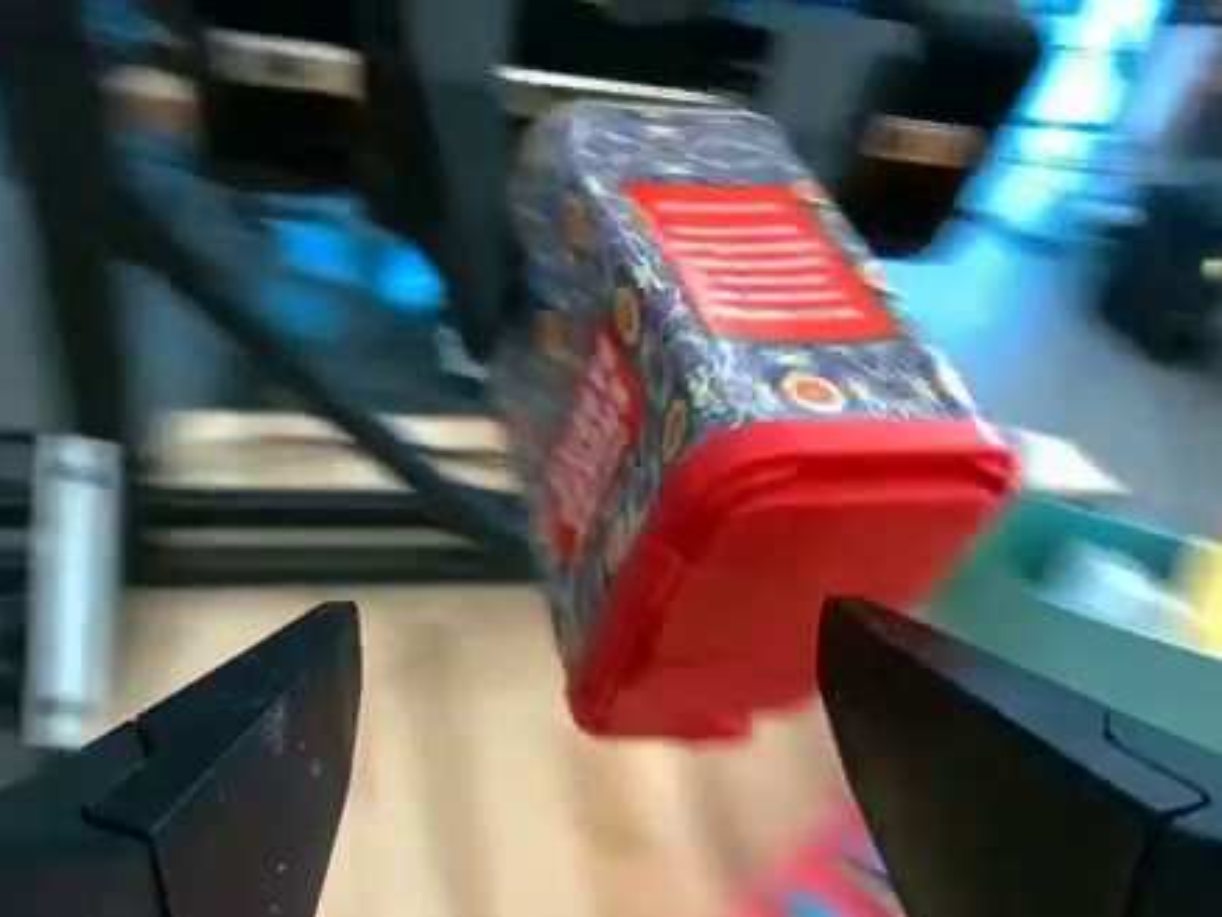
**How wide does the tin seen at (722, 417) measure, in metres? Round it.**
I'd put it at 0.06 m.

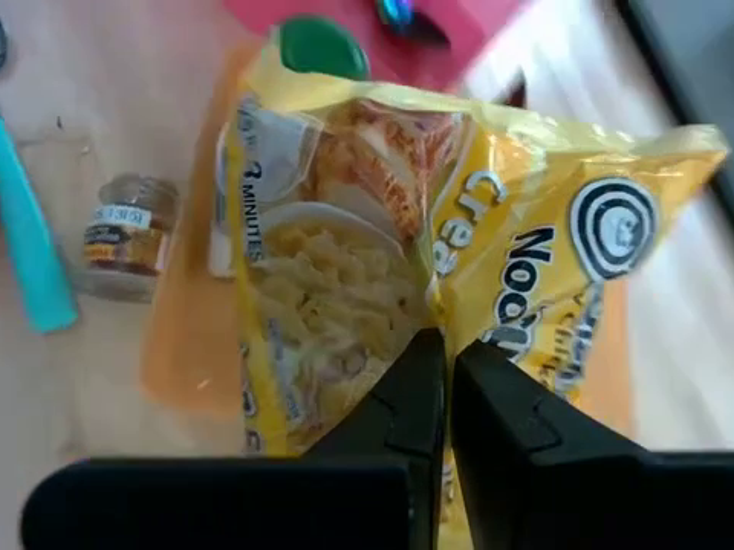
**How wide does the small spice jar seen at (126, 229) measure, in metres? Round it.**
I'd put it at 0.04 m.

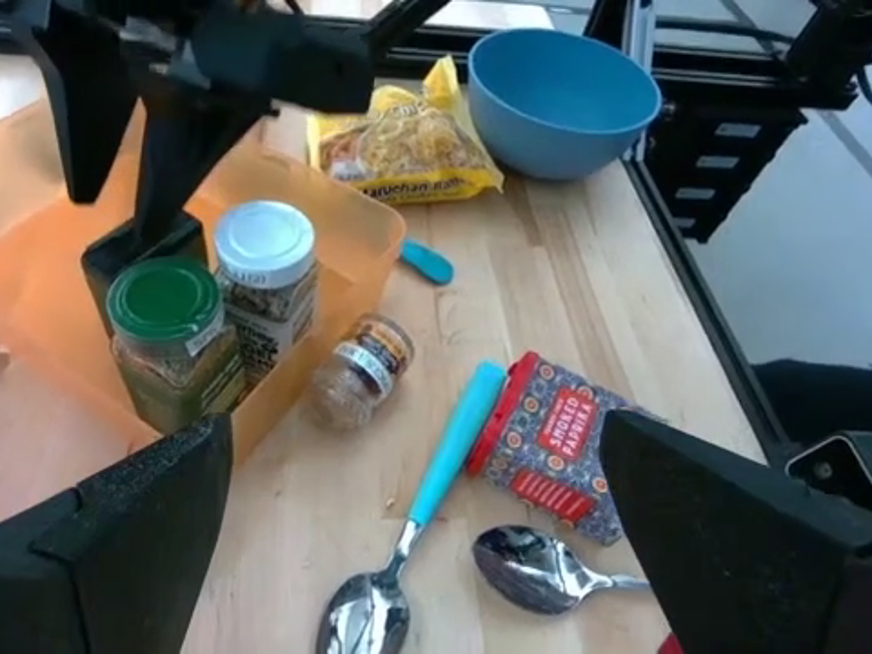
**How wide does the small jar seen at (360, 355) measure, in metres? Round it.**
I'd put it at 0.04 m.

